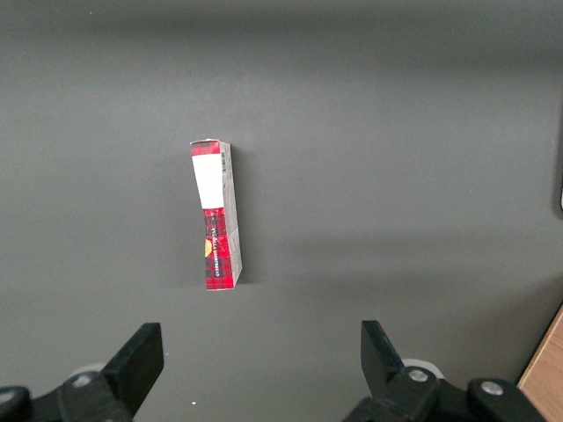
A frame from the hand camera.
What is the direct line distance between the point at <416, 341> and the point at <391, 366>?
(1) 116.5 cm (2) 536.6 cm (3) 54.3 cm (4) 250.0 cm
3
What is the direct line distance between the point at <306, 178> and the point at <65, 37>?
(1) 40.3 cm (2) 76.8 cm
1
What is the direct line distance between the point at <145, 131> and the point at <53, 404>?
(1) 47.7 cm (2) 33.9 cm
1
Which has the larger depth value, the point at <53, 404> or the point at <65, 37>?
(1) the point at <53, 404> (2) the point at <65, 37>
2
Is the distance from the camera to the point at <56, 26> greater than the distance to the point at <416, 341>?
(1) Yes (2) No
2
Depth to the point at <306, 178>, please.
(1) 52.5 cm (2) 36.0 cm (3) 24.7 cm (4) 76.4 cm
1
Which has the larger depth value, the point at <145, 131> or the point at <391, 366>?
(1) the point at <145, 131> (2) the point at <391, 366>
1
